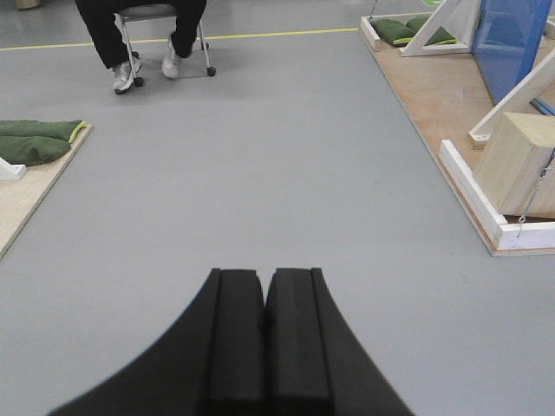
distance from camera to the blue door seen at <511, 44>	188 centimetres.
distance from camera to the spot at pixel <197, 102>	238 centimetres.
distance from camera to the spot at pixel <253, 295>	12 centimetres.
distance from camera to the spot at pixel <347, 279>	127 centimetres.
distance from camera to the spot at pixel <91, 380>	106 centimetres.
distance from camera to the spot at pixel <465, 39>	269 centimetres.
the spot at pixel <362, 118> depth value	211 centimetres.
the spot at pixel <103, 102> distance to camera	245 centimetres.
